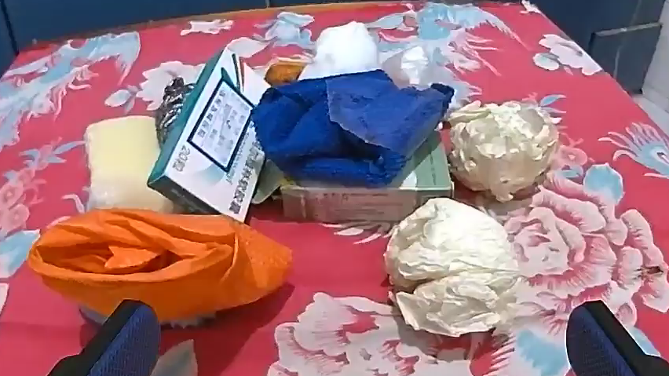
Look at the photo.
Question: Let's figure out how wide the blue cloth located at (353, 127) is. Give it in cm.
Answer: About 5.5 centimetres, judging by the image.

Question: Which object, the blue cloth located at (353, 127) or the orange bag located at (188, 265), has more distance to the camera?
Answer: I think the blue cloth.

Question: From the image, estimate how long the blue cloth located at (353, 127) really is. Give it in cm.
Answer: It's 8.7 centimetres long.

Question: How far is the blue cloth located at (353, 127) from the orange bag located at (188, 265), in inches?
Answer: The distance is about 4.0 inches.

